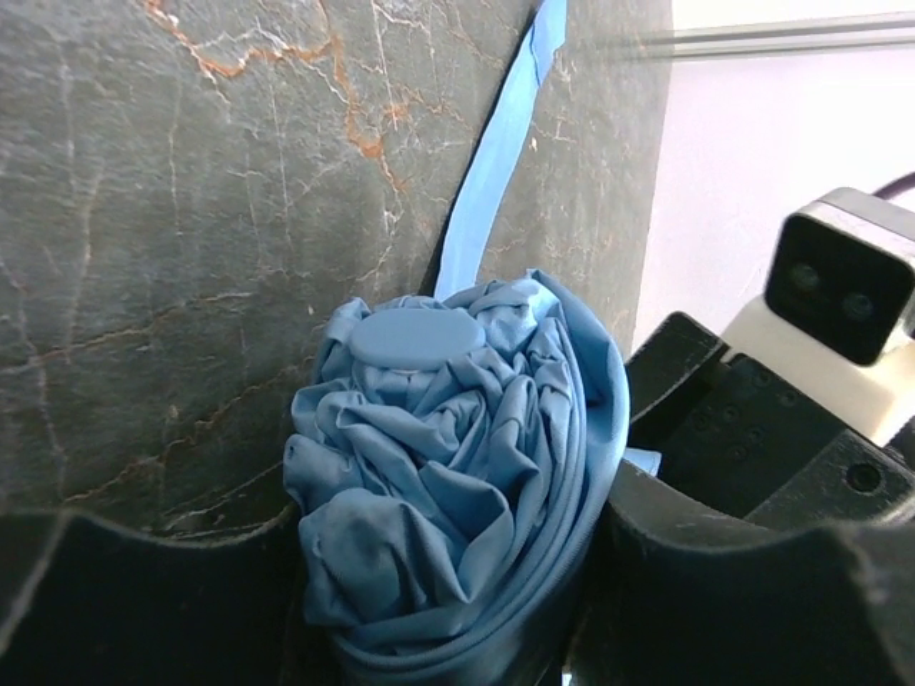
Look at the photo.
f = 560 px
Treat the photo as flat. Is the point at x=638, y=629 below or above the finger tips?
below
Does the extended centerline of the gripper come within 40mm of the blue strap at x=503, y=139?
yep
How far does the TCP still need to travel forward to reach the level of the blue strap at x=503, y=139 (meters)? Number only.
0.12
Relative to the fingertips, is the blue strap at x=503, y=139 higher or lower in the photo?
higher
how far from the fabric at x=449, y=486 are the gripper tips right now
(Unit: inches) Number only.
3
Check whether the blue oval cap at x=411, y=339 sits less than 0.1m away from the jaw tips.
yep
